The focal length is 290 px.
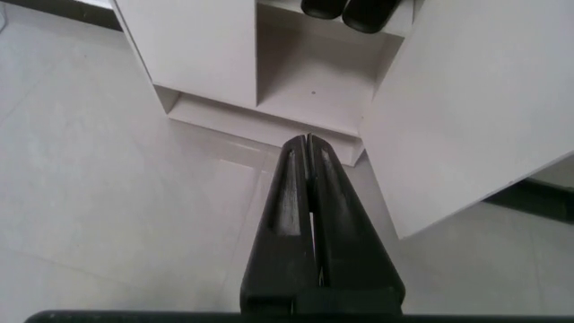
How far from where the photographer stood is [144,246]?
0.727 metres

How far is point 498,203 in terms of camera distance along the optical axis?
832 millimetres

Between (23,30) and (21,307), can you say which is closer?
(21,307)

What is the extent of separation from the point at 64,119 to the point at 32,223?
0.308 metres

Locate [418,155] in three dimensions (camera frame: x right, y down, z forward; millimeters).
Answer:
(233, -9, 503)

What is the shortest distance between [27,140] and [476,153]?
107.2cm

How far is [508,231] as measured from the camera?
0.798 metres

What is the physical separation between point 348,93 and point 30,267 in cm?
87.7

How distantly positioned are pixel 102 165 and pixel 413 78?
79.7cm

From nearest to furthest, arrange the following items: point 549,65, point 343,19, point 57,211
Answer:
point 549,65 → point 343,19 → point 57,211

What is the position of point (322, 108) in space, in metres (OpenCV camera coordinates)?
(0.099, -0.132, 0.740)

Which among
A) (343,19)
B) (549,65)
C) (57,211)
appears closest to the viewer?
(549,65)

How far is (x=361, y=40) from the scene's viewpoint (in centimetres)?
83.1

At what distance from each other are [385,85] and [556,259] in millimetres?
701

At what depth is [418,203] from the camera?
1.717 feet

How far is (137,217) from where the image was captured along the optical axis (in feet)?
2.474

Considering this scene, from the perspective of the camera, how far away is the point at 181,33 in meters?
0.580

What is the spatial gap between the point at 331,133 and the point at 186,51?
1.483ft

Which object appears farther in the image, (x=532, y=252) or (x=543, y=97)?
(x=532, y=252)

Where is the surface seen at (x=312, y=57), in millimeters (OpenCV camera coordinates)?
(81, -284, 809)

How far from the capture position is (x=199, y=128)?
878mm

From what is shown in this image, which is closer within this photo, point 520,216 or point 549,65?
point 549,65

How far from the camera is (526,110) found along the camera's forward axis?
0.315 meters
